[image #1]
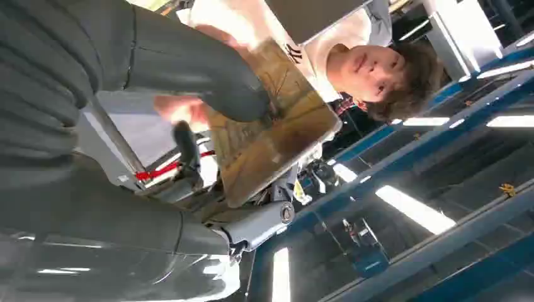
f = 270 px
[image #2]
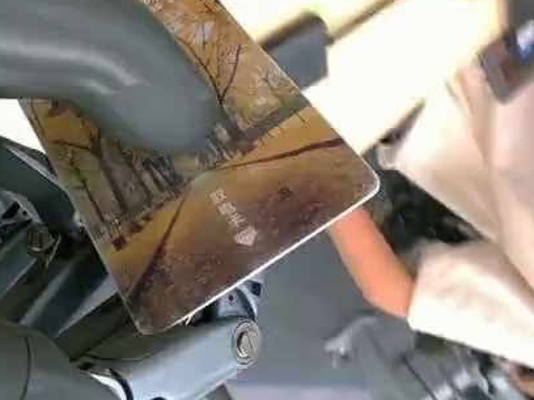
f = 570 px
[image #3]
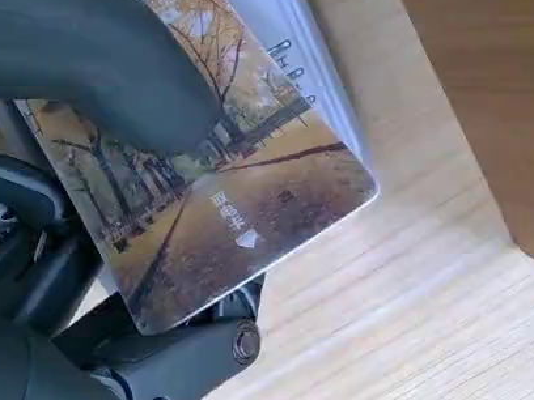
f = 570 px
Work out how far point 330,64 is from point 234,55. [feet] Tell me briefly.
Going straight from point 330,64 to point 234,55 covers 0.2 ft.
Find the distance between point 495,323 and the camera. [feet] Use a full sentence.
The distance between the camera and point 495,323 comes out to 0.7 ft.
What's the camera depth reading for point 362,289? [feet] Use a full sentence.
In this image, the depth of point 362,289 is roughly 0.7 ft.
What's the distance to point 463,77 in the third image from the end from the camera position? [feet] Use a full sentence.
The camera sees point 463,77 in the third image from the end at a depth of 16.2 ft.
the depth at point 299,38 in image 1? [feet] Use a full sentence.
In camera coordinates, point 299,38 in image 1 has a depth of 0.9 ft.
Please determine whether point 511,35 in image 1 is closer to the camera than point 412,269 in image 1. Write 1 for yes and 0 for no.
0
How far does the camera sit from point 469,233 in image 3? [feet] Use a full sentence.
Looking through the camera, point 469,233 in image 3 is about 0.7 ft away.
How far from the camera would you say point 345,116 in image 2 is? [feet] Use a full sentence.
From where the picture was taken, point 345,116 in image 2 is about 1.7 ft away.
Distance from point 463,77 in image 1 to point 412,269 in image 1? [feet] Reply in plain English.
Straight-line distance, point 412,269 in image 1 to point 463,77 in image 1: 15.0 ft.
